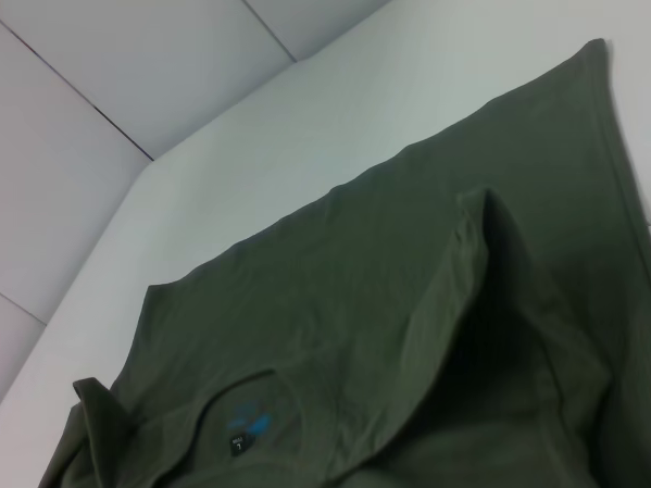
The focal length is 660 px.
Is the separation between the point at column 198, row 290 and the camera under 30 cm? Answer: No
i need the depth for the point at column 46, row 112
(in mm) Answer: Approximately 1103 mm
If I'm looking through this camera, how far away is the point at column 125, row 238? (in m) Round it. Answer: Approximately 1.00 m
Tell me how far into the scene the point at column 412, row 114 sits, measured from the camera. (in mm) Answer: Approximately 623 mm
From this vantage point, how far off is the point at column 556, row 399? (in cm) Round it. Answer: Approximately 31 cm
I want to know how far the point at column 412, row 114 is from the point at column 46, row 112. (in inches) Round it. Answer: Approximately 29 in
